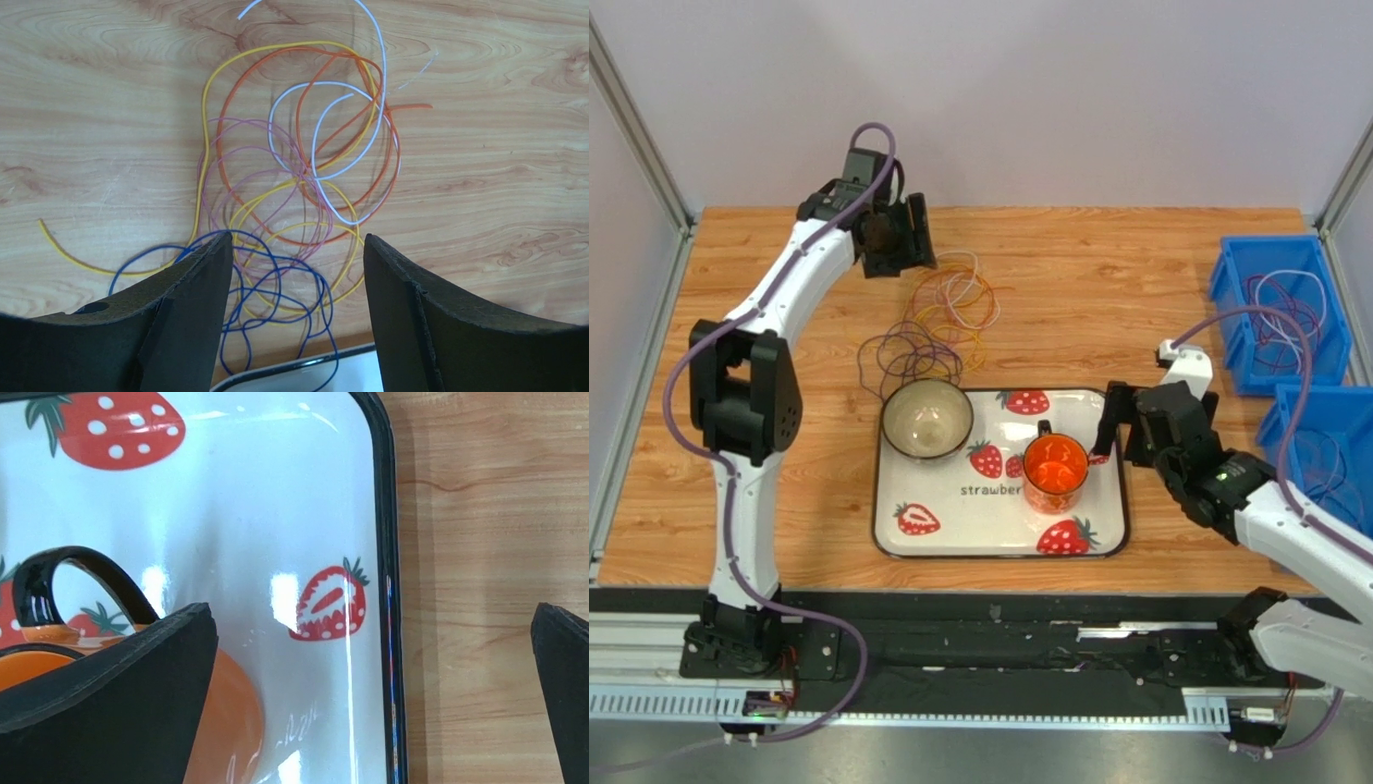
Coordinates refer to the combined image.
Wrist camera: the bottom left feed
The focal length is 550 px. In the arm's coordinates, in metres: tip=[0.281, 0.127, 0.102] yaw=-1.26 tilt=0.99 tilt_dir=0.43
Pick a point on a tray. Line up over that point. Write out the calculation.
Tray: at (389, 510)
Where the gripper would land: (411, 617)
Offset right in the image ≈ -0.007 m
Offset up in the image ≈ 0.043 m
Image right, in the arm's axes = (cos(yaw), sin(yaw)) = (cos(-1.26), sin(-1.26)) = (0.306, -0.952)
Image up, in the arm's axes = (-sin(yaw), cos(yaw)) = (0.952, 0.306)
Move = offset right × image right + offset up × image up = -0.007 × (0.306, -0.952) + 0.043 × (0.952, 0.306) = (0.039, 0.020) m
Target = tip + move = (0.281, 0.127) + (0.039, 0.020) = (0.320, 0.147) m
Length of the move = √(0.039² + 0.020²) = 0.044 m
Lined up before the move (within 0.02 m)? 0.044 ≥ 0.02, so no
